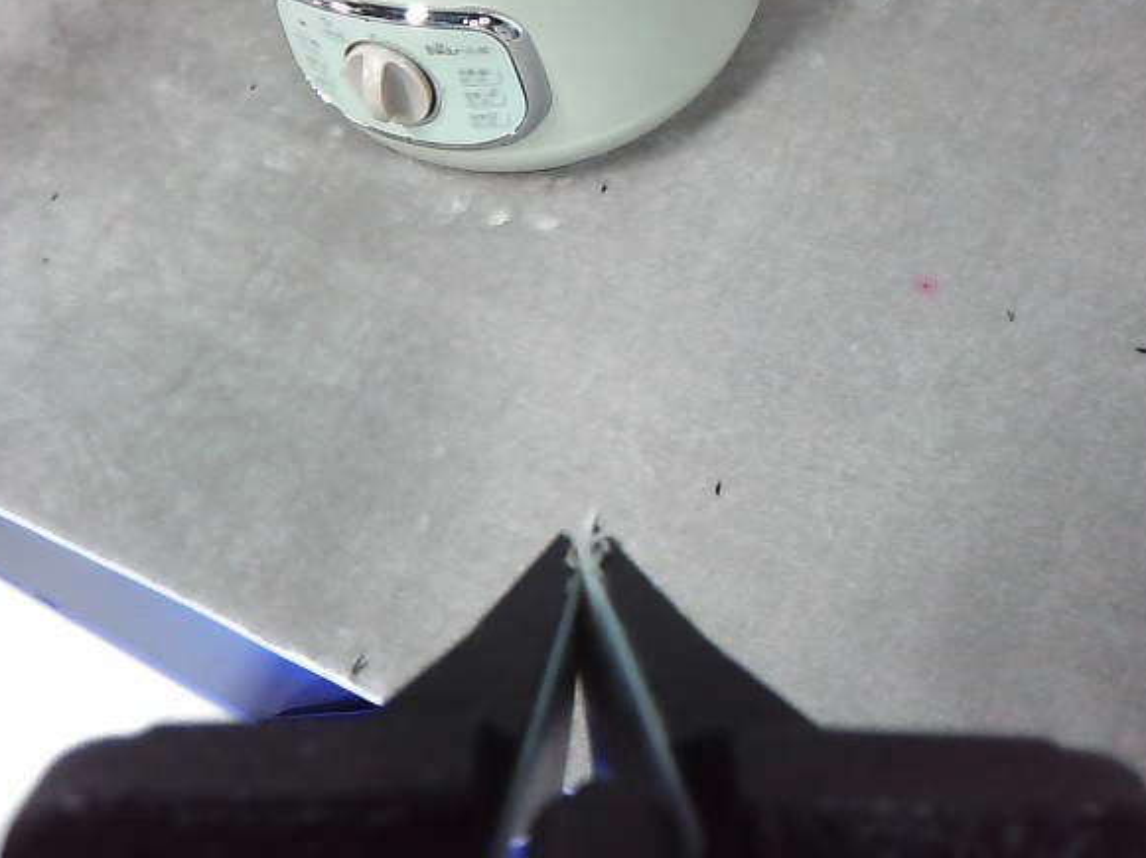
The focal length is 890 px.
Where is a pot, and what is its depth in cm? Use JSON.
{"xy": [519, 30], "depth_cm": 34.8}
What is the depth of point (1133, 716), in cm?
31.4
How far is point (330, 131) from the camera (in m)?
0.48
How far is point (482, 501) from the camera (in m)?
0.38
